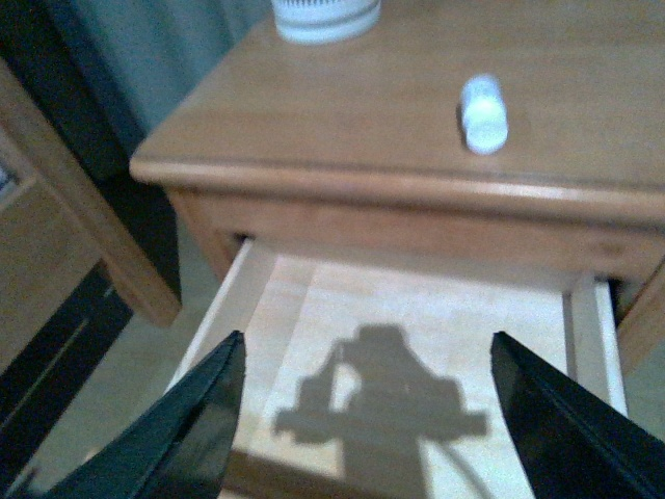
does the drawer at (234, 290) exceed 1000 millimeters in distance from the camera
Return a boolean. False
The bottle at (484, 111) and the nightstand at (343, 114): which of them is farther from the lens? The nightstand.
how much further is point (124, 109) than point (316, 277) from the cam Approx. 478 millimeters.
How far does the drawer at (234, 290) sit from point (316, 277)? Approx. 108 millimeters.
How far back is point (53, 430) relative to point (507, 141), as seen by the camera? Approx. 447 millimeters.
